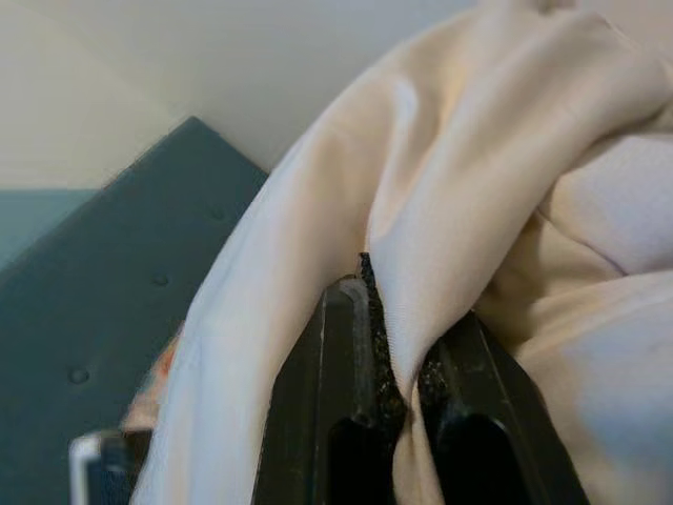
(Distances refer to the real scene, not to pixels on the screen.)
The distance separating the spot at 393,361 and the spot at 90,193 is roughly 943 millimeters.
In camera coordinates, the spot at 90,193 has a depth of 852 millimeters.
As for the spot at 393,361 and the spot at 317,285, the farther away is the spot at 317,285.
